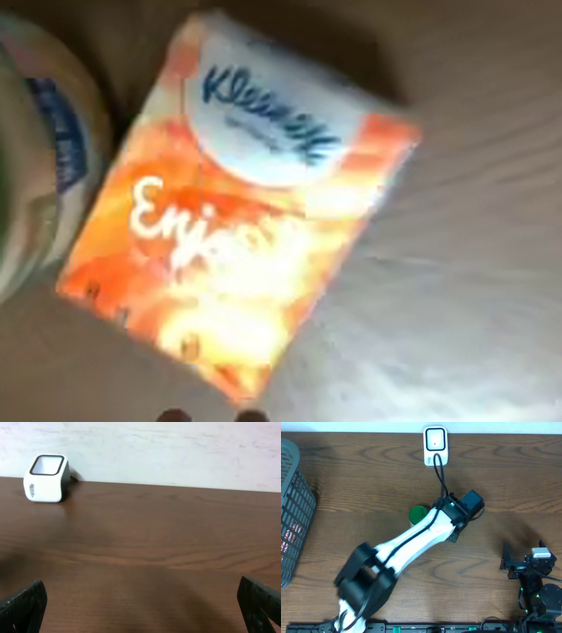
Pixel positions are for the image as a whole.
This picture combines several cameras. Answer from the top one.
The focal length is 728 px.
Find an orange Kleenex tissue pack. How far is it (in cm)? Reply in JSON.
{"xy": [232, 213], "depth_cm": 14.7}
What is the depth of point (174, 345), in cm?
16.0
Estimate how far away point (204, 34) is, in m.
0.143
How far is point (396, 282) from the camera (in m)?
0.176
